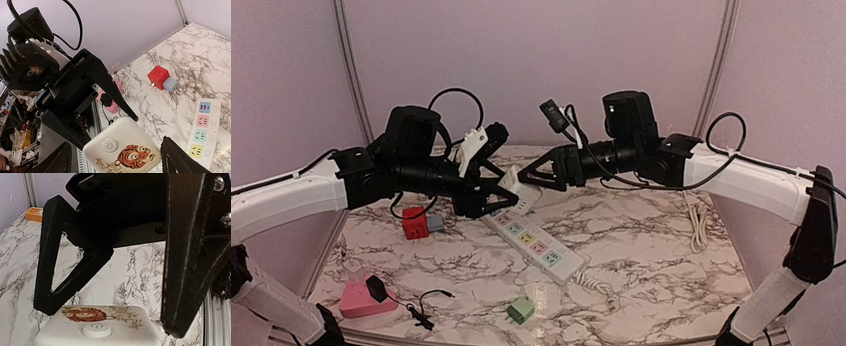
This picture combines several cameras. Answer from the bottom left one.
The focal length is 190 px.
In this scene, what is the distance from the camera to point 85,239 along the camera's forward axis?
14.4 centimetres

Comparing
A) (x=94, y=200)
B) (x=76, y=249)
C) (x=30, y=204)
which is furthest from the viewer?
(x=30, y=204)

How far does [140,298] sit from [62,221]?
0.36m

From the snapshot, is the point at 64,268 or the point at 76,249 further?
the point at 76,249

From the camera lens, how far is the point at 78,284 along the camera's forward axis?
0.441ft

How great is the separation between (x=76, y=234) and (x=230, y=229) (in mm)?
103

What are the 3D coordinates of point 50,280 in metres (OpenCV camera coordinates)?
(-0.041, 0.013, 0.116)

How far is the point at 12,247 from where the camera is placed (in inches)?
22.29

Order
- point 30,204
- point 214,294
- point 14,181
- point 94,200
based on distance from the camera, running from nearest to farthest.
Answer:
1. point 94,200
2. point 214,294
3. point 14,181
4. point 30,204

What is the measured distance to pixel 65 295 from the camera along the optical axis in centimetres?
12.4

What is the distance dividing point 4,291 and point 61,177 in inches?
19.66

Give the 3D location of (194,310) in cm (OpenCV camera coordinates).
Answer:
(2.9, 1.8, 6.4)

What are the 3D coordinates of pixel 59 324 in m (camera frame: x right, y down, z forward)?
(-0.026, 0.030, 0.082)

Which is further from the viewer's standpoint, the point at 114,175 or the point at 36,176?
the point at 36,176

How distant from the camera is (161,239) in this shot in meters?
0.14

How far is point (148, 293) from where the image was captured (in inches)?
18.35

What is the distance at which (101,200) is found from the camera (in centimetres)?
13.3

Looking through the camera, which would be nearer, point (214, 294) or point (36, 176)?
point (214, 294)

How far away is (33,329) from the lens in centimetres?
36.7

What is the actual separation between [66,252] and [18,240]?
0.630 ft

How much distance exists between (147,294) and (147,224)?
35.7 cm

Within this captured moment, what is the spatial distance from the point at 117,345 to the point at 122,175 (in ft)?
0.29

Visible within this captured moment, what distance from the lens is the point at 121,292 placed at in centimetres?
46.3
